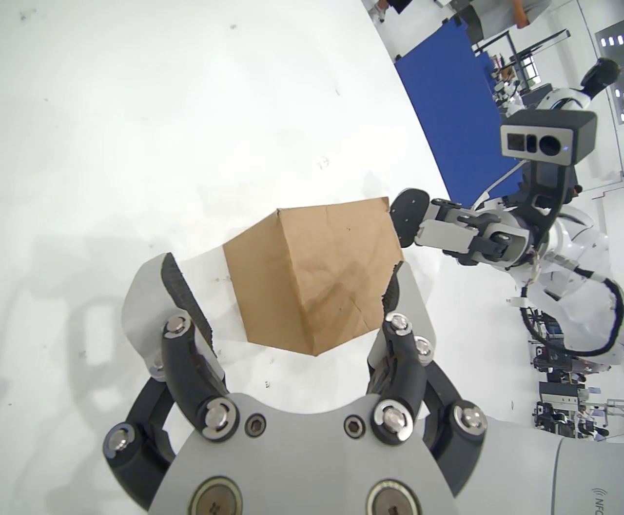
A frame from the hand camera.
| the spot at pixel column 537, row 244 range from camera | 22.4 centimetres |
| viewer distance to the spot at pixel column 120, row 443 | 6.3 centimetres |
| viewer distance to the spot at pixel column 460, row 48 | 68.0 centimetres |
| the spot at pixel column 79, row 431 range from camera | 11.1 centimetres |
| the spot at pixel column 431, row 127 camera depth | 85.0 centimetres |
| the spot at pixel column 340, row 392 camera depth | 23.5 centimetres |
| the spot at pixel column 427, row 325 depth (from camera) | 8.9 centimetres |
